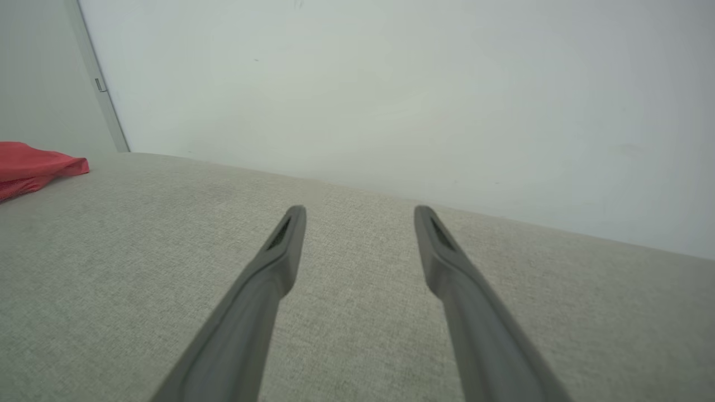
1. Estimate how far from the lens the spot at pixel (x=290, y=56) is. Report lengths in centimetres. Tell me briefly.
From where the picture was taken, the spot at pixel (x=290, y=56) is about 52.0 centimetres away.
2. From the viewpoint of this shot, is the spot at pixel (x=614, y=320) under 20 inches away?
Yes
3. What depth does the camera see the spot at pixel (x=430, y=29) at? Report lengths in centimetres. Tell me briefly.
Seen from the camera, the spot at pixel (x=430, y=29) lies at a depth of 41.8 centimetres.
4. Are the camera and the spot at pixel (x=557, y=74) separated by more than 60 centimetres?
No
